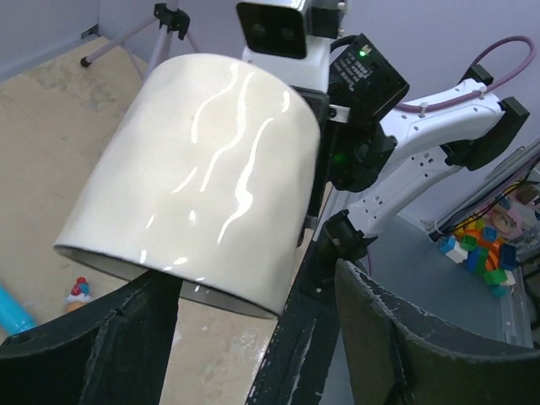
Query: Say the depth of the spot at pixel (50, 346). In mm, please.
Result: ~64 mm
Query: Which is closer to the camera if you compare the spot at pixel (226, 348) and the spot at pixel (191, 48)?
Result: the spot at pixel (226, 348)
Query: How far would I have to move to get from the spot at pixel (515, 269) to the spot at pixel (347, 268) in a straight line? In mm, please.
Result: ~1030 mm
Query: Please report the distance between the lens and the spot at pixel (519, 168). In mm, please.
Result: ~756 mm
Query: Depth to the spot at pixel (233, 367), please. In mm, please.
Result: ~568 mm
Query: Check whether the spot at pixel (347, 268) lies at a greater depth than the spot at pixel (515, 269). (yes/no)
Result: no
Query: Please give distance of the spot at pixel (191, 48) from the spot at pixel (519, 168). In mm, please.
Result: ~801 mm
